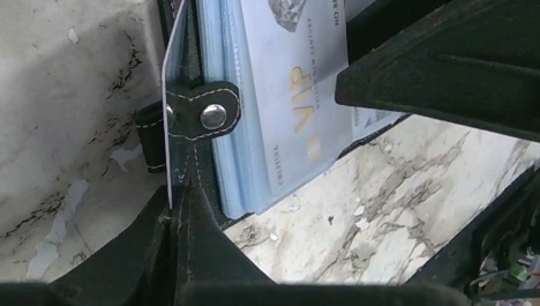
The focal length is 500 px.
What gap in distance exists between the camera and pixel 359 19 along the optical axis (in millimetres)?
210

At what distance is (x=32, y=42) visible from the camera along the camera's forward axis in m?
0.131

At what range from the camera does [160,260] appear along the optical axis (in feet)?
0.303

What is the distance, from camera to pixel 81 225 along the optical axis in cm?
15.9

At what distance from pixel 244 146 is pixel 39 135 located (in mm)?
74

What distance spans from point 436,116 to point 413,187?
137 millimetres

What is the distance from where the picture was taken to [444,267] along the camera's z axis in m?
0.393

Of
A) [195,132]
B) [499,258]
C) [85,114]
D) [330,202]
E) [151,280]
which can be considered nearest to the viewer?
[151,280]

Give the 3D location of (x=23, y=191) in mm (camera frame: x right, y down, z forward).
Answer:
(-74, 12, 142)

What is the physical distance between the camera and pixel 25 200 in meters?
0.143

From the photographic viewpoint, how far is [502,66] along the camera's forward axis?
175mm

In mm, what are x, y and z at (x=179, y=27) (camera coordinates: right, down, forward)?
(-29, -40, 156)

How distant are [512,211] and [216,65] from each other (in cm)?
35.3

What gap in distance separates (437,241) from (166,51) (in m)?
0.279

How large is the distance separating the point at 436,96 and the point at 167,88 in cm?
9.7

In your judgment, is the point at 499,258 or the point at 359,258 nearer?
the point at 359,258

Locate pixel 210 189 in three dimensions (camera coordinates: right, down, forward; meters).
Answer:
(-0.023, 0.014, 0.190)

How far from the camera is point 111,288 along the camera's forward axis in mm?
73

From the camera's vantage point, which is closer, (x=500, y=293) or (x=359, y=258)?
(x=359, y=258)

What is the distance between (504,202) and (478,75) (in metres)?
0.293

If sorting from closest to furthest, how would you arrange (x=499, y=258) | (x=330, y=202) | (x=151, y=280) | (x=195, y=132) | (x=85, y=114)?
(x=151, y=280) < (x=85, y=114) < (x=195, y=132) < (x=330, y=202) < (x=499, y=258)

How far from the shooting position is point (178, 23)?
0.510ft

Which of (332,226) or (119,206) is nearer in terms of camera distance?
(119,206)
